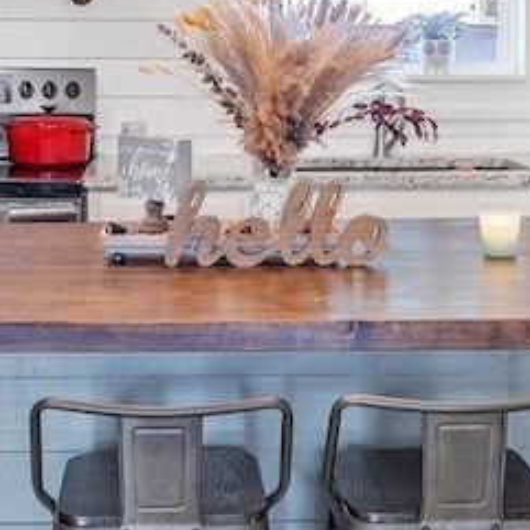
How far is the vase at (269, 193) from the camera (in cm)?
252.1
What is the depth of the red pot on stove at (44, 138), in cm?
422.3
